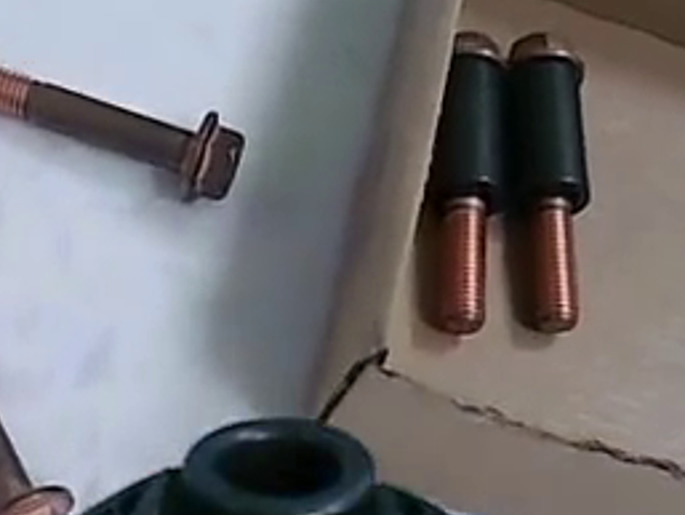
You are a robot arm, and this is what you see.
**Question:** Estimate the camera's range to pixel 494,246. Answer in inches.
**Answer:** ~11.2 inches

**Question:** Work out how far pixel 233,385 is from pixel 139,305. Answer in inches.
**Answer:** ~1.0 inches

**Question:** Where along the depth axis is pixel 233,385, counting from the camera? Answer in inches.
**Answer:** ~9.8 inches

